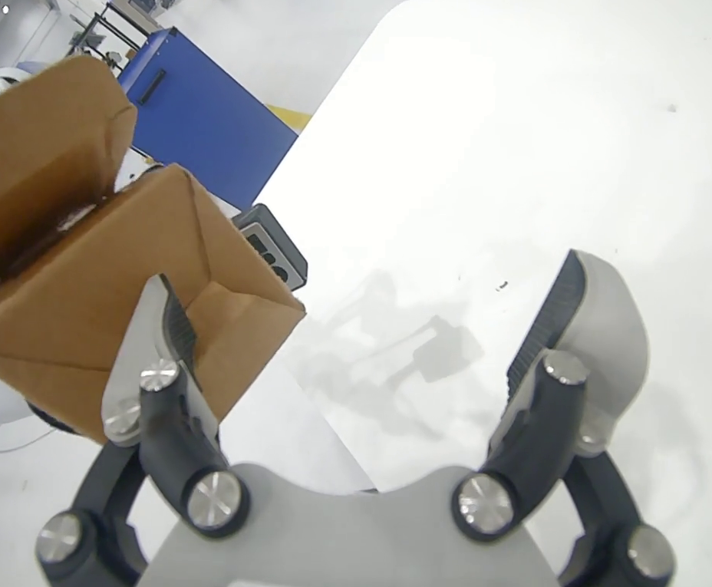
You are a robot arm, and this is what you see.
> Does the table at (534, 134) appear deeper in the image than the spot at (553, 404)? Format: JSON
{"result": true}
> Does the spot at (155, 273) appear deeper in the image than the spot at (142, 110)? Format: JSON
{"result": false}
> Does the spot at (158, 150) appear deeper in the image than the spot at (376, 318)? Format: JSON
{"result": true}
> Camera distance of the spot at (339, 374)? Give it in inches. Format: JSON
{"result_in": 15.7}
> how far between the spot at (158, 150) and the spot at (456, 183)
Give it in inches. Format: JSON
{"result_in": 45.2}
